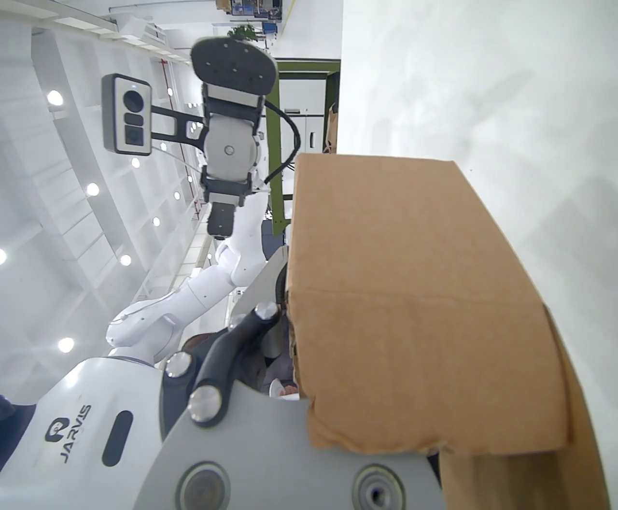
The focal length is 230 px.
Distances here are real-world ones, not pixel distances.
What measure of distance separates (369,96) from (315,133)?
135.0cm

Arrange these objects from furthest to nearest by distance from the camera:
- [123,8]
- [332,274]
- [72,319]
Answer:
[123,8]
[72,319]
[332,274]

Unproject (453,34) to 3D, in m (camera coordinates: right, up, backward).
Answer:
(0.153, 0.210, -0.212)

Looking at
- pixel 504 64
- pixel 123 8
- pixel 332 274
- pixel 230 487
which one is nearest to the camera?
pixel 230 487

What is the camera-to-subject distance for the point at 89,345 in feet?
12.894

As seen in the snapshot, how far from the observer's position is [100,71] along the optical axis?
4.526 meters

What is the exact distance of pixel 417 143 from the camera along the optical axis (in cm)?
29.4

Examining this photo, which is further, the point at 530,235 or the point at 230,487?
the point at 530,235

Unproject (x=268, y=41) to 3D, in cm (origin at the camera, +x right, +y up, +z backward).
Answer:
(-75.7, 442.9, -487.2)

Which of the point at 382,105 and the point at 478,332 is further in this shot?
the point at 382,105

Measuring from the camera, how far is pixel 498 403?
2.07 inches

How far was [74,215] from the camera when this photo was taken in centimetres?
401.3

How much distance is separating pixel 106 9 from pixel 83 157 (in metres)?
3.263

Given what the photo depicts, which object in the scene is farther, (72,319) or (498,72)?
(72,319)

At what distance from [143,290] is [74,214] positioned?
2.251 metres

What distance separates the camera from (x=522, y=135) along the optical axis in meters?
0.167

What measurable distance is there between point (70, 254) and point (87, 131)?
245.0 cm

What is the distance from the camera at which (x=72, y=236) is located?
3928 mm

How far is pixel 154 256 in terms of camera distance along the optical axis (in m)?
6.017

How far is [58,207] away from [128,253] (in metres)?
1.733

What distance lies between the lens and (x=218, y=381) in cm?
5.9

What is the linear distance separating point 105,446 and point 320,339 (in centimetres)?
42.0

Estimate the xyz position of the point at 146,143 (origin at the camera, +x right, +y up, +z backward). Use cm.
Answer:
(-15.0, 9.5, -21.5)
